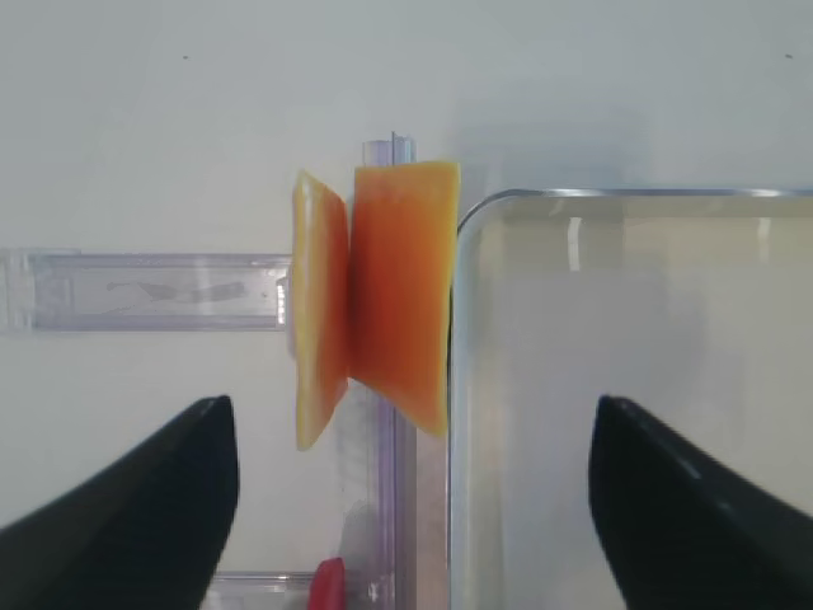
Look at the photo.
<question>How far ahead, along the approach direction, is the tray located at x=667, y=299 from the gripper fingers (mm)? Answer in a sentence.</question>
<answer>The remaining forward travel before the fingers are even with the tray located at x=667, y=299 is 152 mm.</answer>
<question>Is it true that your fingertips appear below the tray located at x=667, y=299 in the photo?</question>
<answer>Yes.</answer>
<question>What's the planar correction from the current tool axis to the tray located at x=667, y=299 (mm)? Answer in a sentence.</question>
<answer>To line the gripper up with the tray located at x=667, y=299 in its own frame, it should move 116 mm to the right and 40 mm down.</answer>
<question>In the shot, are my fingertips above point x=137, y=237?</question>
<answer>No.</answer>
